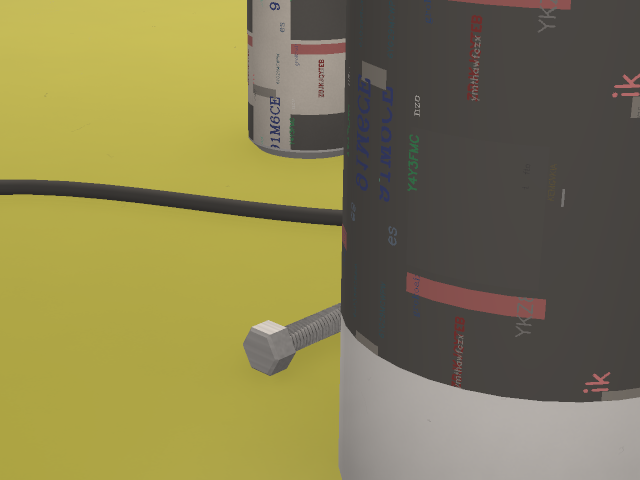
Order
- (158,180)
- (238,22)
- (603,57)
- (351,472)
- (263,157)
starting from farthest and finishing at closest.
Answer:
(238,22), (263,157), (158,180), (351,472), (603,57)

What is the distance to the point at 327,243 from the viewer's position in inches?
16.87

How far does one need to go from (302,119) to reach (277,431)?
0.23 metres

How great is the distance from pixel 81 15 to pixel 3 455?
59.5 centimetres

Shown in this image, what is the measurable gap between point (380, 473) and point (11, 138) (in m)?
0.34

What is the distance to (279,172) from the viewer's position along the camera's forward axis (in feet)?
1.66

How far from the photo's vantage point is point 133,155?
52.7cm

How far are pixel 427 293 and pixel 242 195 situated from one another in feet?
0.81

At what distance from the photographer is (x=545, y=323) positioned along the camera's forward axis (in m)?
0.23

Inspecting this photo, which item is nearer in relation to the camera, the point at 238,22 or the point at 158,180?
the point at 158,180

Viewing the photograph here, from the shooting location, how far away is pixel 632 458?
243mm

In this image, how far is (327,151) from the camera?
1.710 feet

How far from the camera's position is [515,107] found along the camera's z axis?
217 millimetres

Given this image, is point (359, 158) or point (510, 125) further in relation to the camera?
point (359, 158)

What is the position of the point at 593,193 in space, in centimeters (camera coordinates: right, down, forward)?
(5.0, -0.8, 22.0)

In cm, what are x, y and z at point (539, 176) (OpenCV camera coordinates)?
(4.0, -1.2, 22.0)

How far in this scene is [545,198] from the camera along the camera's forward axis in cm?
22.2
